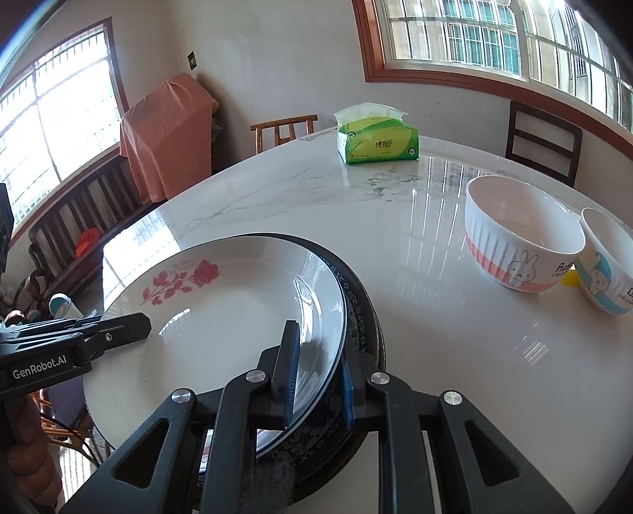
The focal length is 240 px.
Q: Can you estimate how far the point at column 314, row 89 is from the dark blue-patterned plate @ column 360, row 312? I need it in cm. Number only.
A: 147
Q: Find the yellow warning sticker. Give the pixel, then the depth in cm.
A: not visible
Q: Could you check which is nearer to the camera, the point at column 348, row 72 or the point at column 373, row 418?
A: point at column 373, row 418
